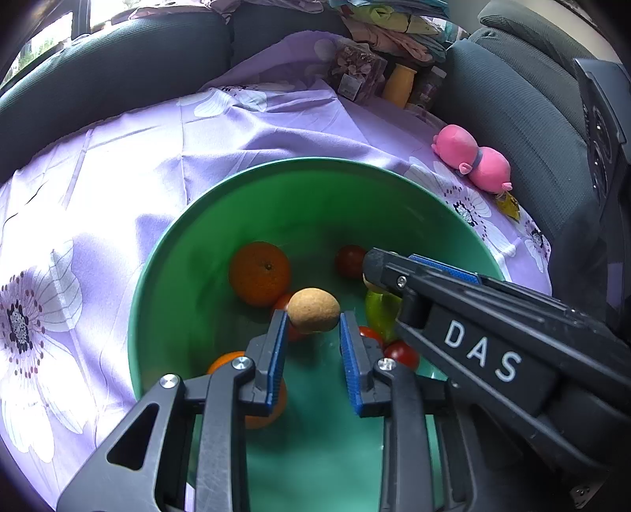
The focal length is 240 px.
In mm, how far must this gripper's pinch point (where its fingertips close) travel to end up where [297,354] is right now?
35

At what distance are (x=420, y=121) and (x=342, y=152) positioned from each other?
34.8 centimetres

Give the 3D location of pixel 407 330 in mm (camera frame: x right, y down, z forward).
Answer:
(24, 19, 58)

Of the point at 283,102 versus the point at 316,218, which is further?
the point at 283,102

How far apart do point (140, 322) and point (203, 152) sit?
20.1 centimetres

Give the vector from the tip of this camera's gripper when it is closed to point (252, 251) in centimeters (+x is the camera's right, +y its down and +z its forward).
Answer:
(-4.0, -3.9, 1.8)

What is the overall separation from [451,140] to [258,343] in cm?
44.3

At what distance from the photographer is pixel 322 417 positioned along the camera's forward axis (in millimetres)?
129

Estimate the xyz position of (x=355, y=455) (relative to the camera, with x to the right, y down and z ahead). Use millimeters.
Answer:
(25, 124, 113)

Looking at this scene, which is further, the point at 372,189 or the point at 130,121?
the point at 130,121

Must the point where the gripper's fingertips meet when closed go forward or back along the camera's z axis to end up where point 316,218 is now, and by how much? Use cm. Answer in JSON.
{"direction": "forward", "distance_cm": 4.7}

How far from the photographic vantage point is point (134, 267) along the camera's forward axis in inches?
4.94

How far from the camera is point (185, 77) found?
315 millimetres

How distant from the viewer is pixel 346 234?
0.610 ft

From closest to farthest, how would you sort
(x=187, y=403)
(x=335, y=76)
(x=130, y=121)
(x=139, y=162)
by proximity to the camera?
1. (x=187, y=403)
2. (x=139, y=162)
3. (x=130, y=121)
4. (x=335, y=76)

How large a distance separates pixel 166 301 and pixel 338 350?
0.112 m

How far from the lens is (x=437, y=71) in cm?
40.5

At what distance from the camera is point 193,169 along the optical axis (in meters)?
0.205

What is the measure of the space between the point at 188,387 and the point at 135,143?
1.047 feet

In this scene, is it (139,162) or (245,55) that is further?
(245,55)

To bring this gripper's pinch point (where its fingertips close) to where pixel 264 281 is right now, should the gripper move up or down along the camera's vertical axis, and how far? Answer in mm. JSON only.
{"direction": "up", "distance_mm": 21}

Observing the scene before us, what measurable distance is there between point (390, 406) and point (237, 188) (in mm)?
125

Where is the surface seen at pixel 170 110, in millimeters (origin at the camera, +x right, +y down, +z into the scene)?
(-231, -233, 279)

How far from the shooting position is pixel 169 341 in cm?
9.3

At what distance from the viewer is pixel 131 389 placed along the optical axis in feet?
0.294

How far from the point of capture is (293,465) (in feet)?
0.331

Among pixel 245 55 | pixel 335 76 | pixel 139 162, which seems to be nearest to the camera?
pixel 139 162
